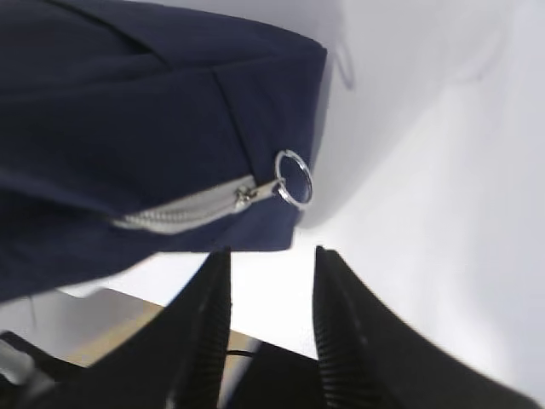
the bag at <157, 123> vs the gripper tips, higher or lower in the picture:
higher
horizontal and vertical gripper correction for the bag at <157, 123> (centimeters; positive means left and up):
(4, 3)
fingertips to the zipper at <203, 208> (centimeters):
5
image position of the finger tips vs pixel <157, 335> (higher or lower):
higher
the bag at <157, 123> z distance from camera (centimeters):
15
